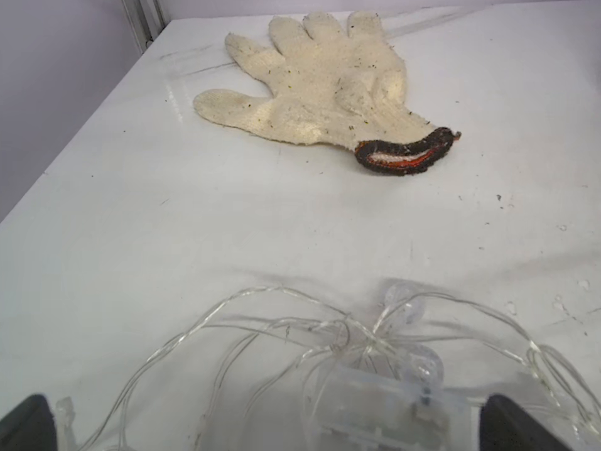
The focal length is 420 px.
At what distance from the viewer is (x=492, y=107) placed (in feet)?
0.901

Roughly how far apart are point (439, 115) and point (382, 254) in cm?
11.3

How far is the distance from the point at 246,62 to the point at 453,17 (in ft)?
0.593

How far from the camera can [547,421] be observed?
0.163m

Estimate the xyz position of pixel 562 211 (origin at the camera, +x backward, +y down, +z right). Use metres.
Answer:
(-0.219, -0.008, 0.129)

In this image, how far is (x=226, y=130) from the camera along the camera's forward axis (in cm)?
29.4

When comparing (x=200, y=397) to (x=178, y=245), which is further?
(x=178, y=245)

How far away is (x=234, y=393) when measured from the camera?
18.1 centimetres

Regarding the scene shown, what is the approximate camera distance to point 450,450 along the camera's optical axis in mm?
160

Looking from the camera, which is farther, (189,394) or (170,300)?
(170,300)

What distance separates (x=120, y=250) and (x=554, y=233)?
0.737ft

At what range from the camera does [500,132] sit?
0.259 m

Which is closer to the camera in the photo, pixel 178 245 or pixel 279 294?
pixel 279 294

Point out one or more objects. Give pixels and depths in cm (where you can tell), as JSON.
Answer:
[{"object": "string lights", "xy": [367, 351]}, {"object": "cream knit glove", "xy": [327, 82], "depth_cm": 30.7}]

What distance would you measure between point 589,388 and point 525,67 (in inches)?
8.31

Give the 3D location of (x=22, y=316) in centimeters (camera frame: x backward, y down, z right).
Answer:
(-21.7, 4.4, -14.5)

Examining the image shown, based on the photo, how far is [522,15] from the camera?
0.342 metres

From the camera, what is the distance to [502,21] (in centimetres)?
34.1
